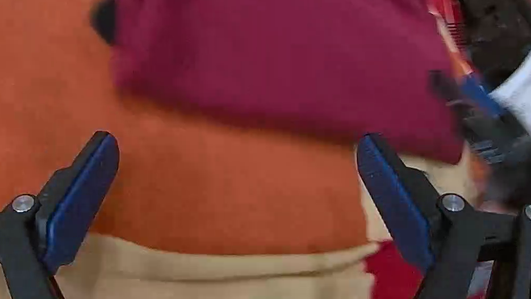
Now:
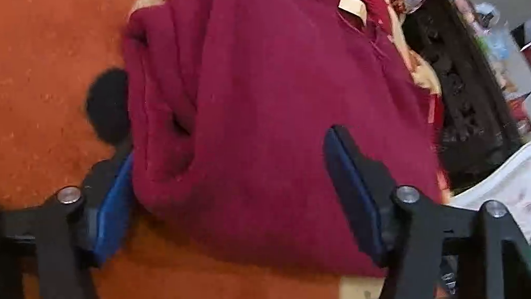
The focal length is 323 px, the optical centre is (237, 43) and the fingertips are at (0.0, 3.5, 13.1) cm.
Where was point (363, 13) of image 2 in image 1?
out of view
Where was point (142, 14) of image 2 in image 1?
out of view
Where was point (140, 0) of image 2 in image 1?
out of view
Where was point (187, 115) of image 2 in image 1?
[163, 15]
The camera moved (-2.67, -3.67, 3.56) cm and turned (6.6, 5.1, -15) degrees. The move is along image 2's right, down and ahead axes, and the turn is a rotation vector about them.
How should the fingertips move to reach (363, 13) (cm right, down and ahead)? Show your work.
In image 1: out of view, so can't triangulate
Estimated depth: about 33.1 cm
Right of the camera: about 13.6 cm
Down from the camera: about -3.3 cm
From the fingertips = (right, down, depth) - fingertips = (13.6, -3.3, 33.1) - (0.0, 3.5, 13.1) = (13.6, -6.8, 20.0) cm
If I closed now, would that point be between the fingertips? no
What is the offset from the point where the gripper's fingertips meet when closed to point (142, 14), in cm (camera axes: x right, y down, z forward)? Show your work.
In image 1: out of view, so can't triangulate
Estimated depth: about 13.4 cm
Right of the camera: about -4.1 cm
Down from the camera: about -1.3 cm
From the fingertips = (right, down, depth) - fingertips = (-4.1, -1.3, 13.4) - (0.0, 3.5, 13.1) = (-4.1, -4.8, 0.3) cm
If I closed now, would that point be between the fingertips? no
